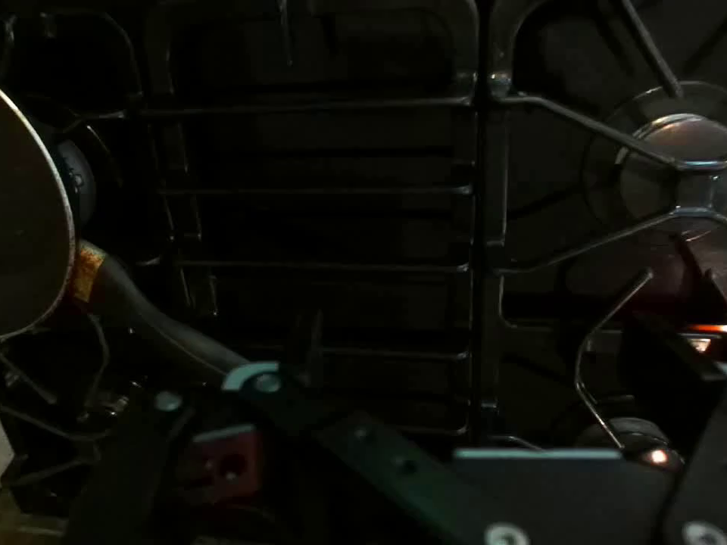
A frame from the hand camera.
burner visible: Y
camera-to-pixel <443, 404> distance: 44.0 centimetres
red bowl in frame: N
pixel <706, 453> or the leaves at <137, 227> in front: leaves not found
